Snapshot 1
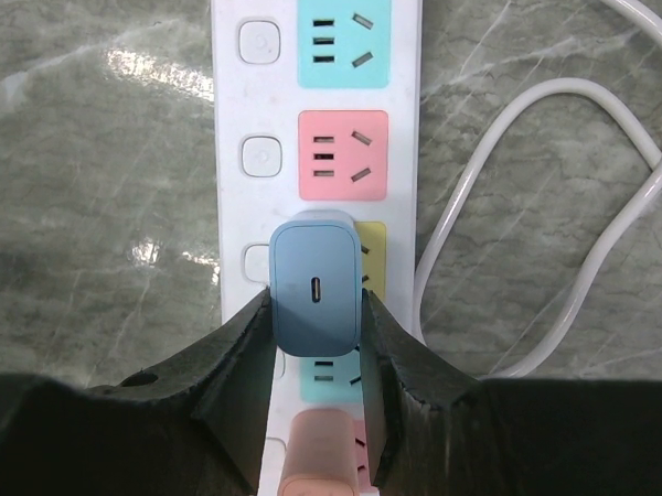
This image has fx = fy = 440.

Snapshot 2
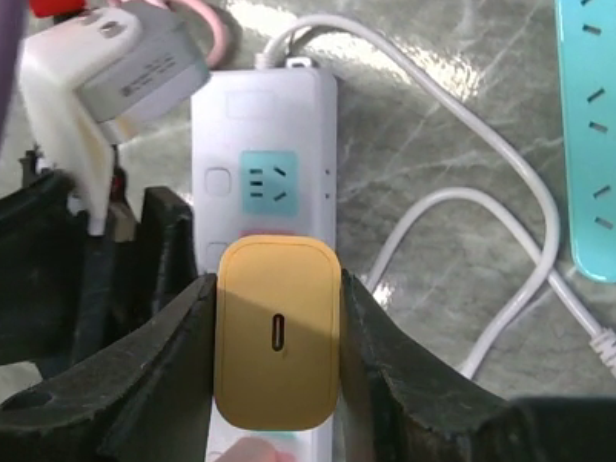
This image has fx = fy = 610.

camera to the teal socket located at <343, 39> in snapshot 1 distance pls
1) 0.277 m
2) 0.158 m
2
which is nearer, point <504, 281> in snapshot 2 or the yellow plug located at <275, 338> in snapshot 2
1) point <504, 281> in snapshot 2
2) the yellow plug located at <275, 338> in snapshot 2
2
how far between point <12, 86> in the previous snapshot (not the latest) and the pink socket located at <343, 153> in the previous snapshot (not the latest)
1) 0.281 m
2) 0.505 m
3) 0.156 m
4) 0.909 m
3
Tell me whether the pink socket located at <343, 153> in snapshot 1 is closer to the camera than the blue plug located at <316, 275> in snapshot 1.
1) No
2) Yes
1
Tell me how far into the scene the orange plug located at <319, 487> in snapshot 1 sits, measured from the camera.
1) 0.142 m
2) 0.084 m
1
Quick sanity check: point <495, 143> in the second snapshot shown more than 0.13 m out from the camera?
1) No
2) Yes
2
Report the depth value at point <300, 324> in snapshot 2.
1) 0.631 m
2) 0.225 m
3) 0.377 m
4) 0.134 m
4
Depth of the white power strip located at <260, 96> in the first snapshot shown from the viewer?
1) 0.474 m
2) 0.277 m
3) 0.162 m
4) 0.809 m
3
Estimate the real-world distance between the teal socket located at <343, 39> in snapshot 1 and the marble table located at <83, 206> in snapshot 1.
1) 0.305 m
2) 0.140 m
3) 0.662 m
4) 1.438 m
2
